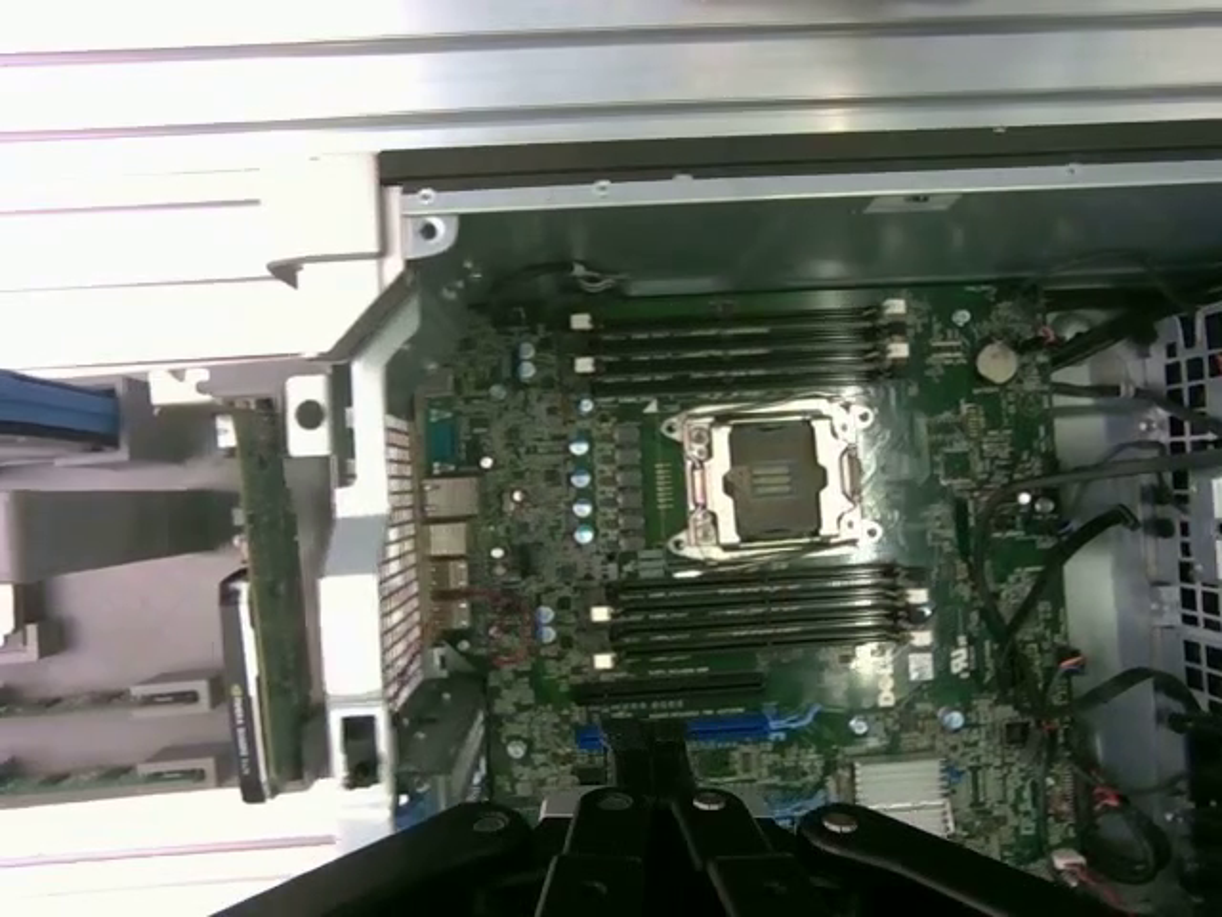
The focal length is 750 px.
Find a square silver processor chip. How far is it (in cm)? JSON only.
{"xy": [774, 469], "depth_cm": 36.1}
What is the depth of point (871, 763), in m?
0.356
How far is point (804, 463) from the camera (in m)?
0.361
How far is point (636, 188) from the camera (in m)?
0.214
